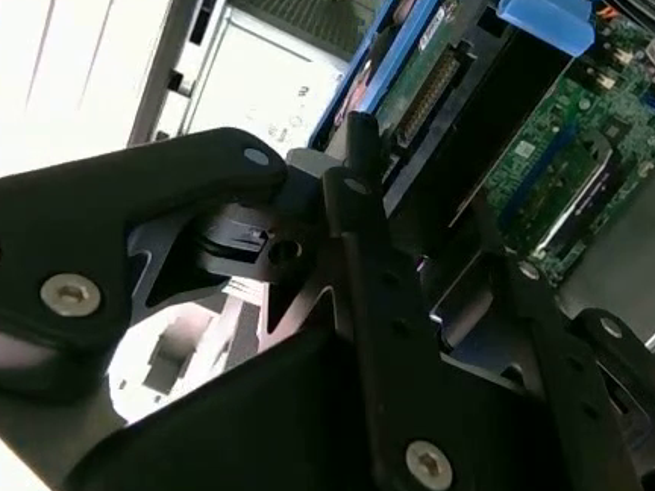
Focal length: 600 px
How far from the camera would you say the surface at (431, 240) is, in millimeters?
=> Looks like 140 mm.
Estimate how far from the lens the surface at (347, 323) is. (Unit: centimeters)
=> Somewhere near 8.4 cm.
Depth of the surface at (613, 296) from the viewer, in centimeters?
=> Looks like 45.0 cm.
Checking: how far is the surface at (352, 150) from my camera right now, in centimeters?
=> It's about 13.5 cm away.
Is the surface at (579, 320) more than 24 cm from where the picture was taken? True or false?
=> false
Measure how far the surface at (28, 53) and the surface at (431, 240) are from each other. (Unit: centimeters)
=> Best guess: 44.5 cm.
